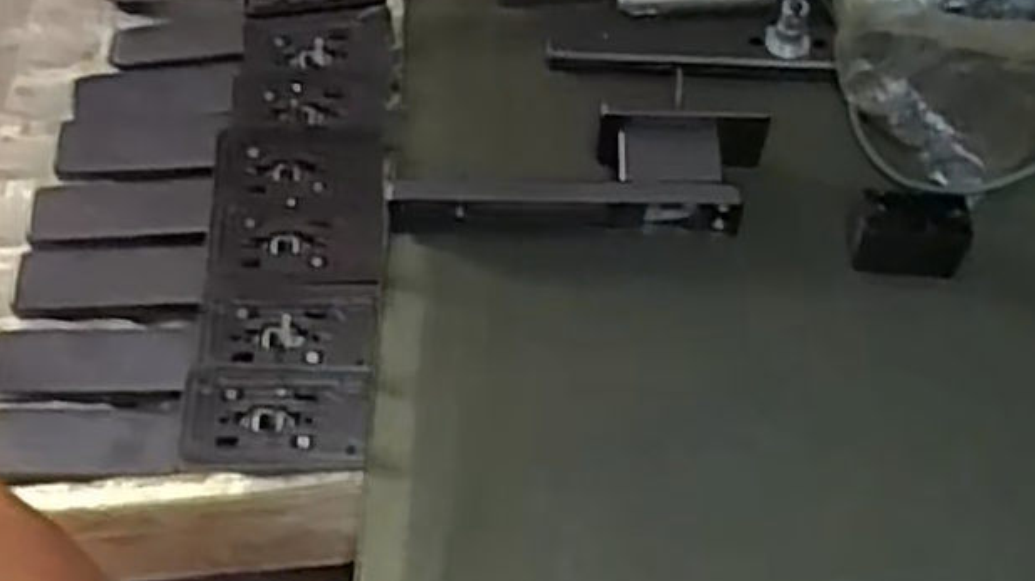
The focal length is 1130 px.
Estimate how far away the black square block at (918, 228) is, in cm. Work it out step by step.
Edges: (849, 234), (973, 234)
Real size ≈ 6.0 cm
Size in the image = 973 - 849 = 124 px
Depth = focal length * real size / size in the image = 1130 * 6.0 / 124 = 54.7 cm
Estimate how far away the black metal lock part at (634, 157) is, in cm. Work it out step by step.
Edges: (388, 181), (738, 186)
Real size ≈ 17.2 cm
Size in the image = sqrt((738 - 388)^2 + (186 - 181)^2) = 350 px
Depth = focal length * real size / size in the image = 1130 * 17.2 / 350 = 55.5 cm
